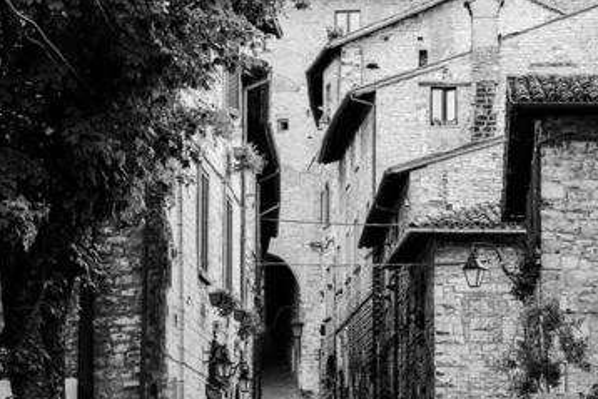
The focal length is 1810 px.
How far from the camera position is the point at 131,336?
68.7 ft

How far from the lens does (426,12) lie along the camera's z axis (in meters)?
43.7

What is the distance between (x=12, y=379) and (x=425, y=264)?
15.4 metres

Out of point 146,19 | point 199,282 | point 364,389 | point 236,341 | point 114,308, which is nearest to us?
point 146,19

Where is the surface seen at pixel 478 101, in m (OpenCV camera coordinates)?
(3.70, -2.03, 37.37)

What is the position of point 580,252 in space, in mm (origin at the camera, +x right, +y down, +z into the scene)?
(3317, 629, 21280)

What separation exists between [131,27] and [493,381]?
50.3 ft

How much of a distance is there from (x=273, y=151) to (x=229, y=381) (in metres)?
8.22

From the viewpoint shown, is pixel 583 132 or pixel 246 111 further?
pixel 246 111

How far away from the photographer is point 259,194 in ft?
122

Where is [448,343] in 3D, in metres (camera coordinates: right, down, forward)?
(2.33, 2.24, 28.23)

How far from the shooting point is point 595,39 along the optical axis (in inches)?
1409

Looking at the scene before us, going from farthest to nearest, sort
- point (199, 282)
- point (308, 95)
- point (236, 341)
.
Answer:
point (308, 95)
point (236, 341)
point (199, 282)

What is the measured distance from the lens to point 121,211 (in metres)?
15.4

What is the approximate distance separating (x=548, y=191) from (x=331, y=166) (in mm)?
29225

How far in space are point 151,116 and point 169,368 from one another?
722 centimetres

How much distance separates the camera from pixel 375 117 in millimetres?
39235

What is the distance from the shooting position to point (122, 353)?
2096 cm

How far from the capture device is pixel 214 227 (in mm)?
26622

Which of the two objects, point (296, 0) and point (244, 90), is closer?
point (296, 0)

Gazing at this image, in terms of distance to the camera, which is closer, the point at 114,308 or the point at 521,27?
the point at 114,308

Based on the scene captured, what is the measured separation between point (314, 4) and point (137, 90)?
44527 mm

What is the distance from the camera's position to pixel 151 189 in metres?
15.8
